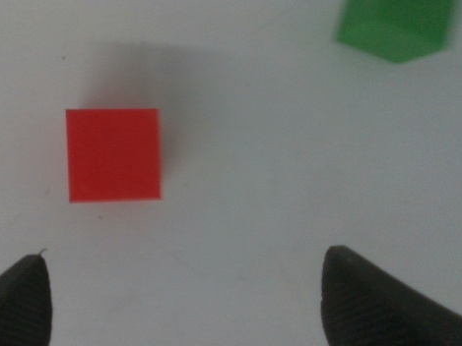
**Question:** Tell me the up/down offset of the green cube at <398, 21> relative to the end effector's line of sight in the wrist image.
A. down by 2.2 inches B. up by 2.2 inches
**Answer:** B.

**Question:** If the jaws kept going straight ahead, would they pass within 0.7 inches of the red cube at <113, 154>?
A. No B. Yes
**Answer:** A.

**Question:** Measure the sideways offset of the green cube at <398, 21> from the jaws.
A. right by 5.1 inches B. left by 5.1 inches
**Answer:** A.

